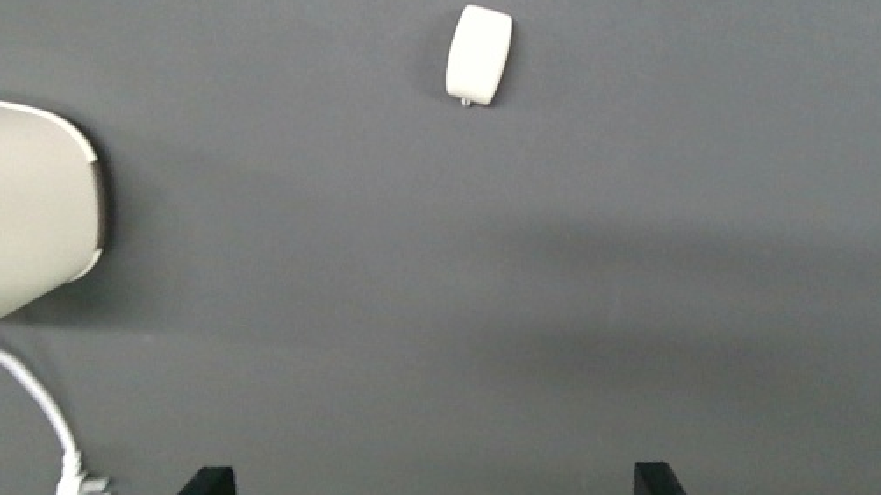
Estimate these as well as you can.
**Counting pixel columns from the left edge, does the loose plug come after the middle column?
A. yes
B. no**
B

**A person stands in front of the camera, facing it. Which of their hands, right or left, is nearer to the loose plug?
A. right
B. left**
A

